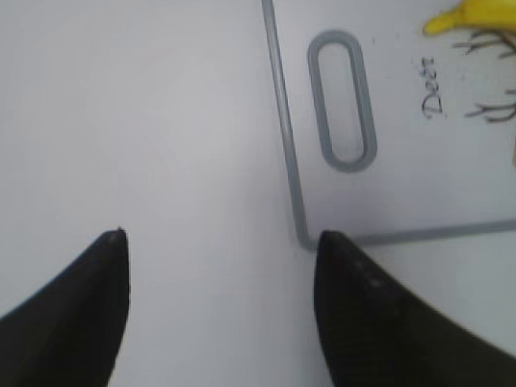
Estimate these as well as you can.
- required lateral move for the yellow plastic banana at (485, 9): right
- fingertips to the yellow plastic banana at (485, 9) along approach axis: 23.5 cm
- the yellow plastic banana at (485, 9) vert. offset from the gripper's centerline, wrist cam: up 4.4 cm
